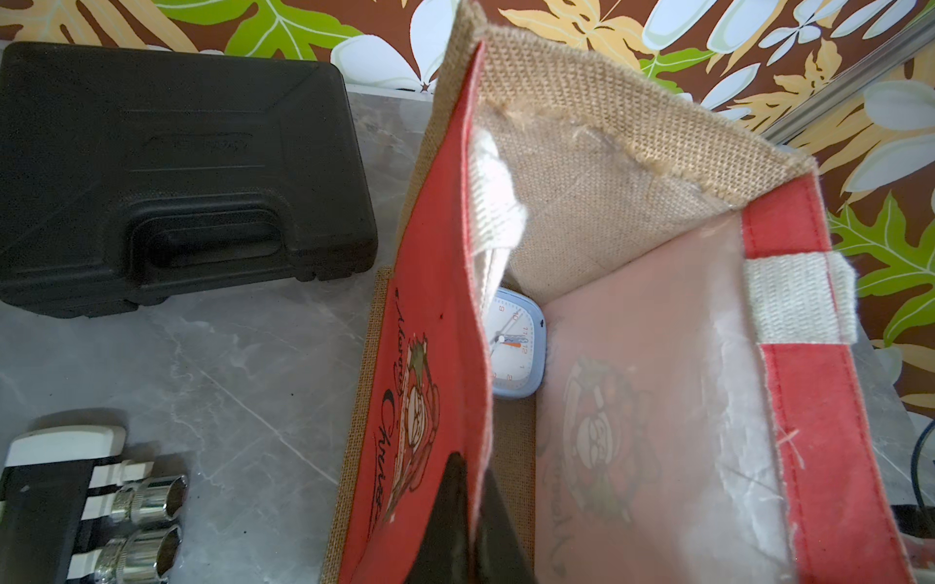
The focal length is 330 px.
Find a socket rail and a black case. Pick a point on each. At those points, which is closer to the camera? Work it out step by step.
Socket rail: pixel (148, 501), depth: about 20.8 cm
Black case: pixel (177, 167), depth: about 23.6 cm
Depths: 20.8 < 23.6
Closer to the camera: socket rail
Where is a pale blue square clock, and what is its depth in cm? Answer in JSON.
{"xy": [515, 353], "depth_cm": 30.1}
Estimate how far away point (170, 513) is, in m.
0.213
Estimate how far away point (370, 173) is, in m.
0.359
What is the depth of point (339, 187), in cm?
27.1
